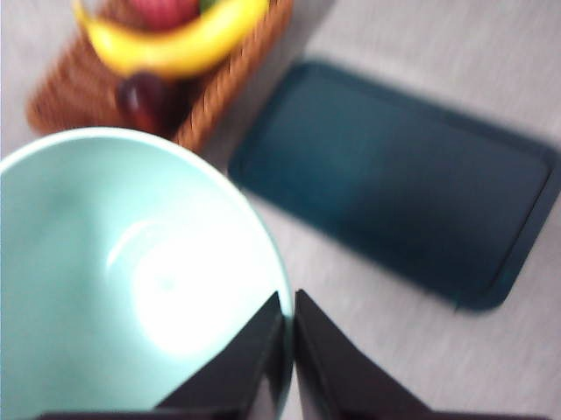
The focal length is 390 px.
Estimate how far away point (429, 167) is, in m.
0.35
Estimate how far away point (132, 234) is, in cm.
16.6
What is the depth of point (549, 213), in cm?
31.3
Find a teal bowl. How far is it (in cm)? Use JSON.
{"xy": [138, 260], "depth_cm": 16.8}
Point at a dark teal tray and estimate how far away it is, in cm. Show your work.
Pixel: (443, 194)
Edges: (271, 100), (533, 242)
Size in pixels = √((533 − 271)² + (242 − 100)²) = 298 px
Real size ≈ 26.3 cm
Depth = focal length × real size ÷ size in pixels = 390 × 26.3 ÷ 298 = 34.4 cm
